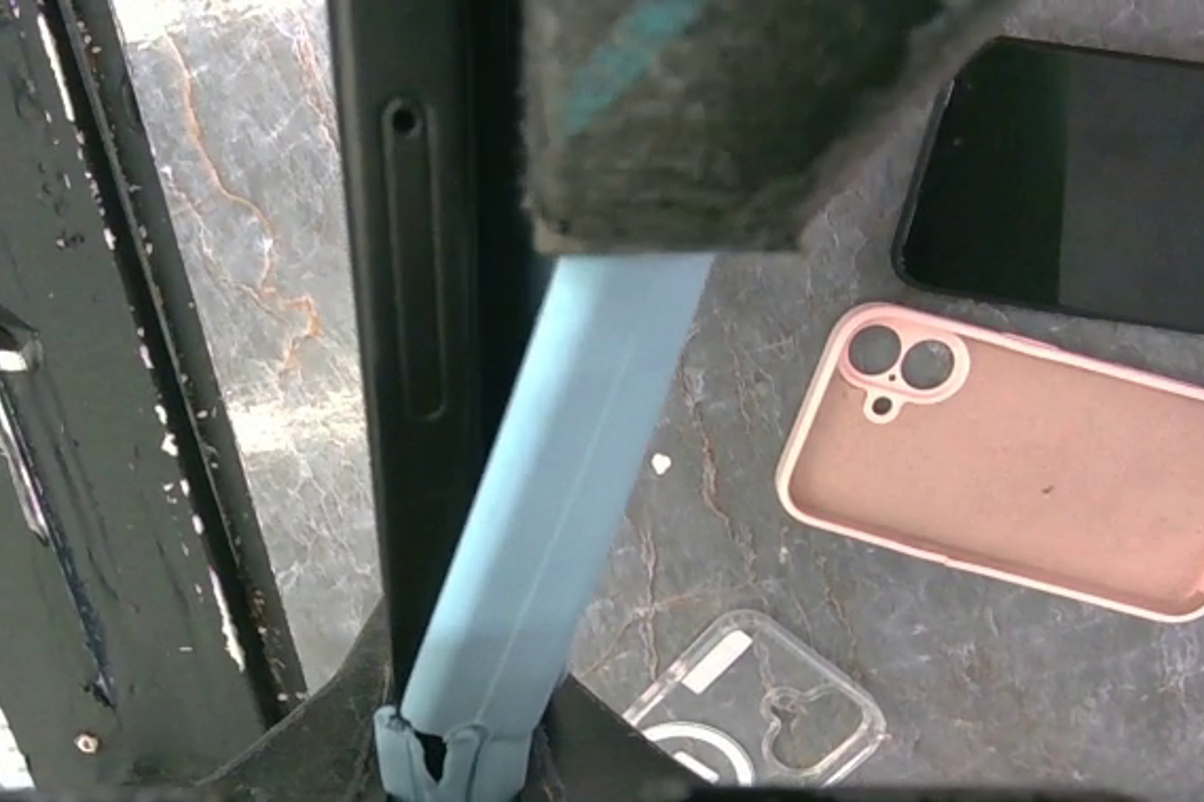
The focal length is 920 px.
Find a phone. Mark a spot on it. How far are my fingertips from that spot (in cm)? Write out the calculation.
Where the fingertips would meet: pixel (457, 618), depth: about 14.9 cm
Phone: pixel (1143, 189), depth: about 26.6 cm
Forward = object depth - fingertip depth = 26.6 - 14.9 = 11.7 cm
Right of the fingertips: about 20.0 cm
Down from the fingertips: about -11.2 cm
Total distance = sqrt(forward^2 + right^2 + down^2) = sqrt(11.7^2 + 20.0^2 + (-11.2)^2) = 25.7 cm
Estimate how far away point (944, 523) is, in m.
0.310
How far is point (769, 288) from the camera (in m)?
0.294
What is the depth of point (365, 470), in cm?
33.2
